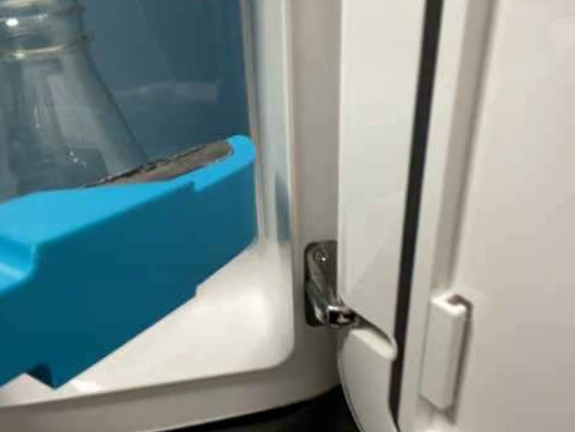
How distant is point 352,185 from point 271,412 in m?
0.108

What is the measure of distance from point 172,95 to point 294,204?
0.657 feet

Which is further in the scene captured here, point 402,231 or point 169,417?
point 169,417

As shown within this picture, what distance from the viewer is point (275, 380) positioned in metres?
0.204

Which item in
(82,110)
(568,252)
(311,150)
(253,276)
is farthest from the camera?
(253,276)

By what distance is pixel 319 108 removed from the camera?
15.4 cm

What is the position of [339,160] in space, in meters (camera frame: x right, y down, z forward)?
(0.015, -0.016, 0.157)

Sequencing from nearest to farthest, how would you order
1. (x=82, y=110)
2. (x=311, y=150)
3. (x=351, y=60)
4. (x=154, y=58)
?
(x=351, y=60), (x=311, y=150), (x=82, y=110), (x=154, y=58)

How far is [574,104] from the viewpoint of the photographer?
0.103 metres

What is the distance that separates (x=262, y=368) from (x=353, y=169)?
8.9 cm

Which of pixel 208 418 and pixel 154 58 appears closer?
pixel 208 418

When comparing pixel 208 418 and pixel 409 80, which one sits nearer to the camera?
pixel 409 80

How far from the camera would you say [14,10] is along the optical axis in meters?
0.174

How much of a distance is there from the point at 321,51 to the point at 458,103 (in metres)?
0.044

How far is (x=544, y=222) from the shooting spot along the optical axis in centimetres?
11.5

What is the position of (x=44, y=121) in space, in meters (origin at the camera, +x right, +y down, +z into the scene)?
(-0.088, -0.034, 0.194)

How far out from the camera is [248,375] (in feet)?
0.657

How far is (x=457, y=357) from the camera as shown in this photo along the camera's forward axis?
0.143m

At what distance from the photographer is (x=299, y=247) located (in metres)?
0.180

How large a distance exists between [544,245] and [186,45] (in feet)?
0.874

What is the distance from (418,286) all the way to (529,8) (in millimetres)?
68

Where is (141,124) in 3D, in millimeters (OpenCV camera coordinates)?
(-95, -59, 349)

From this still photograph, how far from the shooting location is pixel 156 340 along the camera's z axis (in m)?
0.215
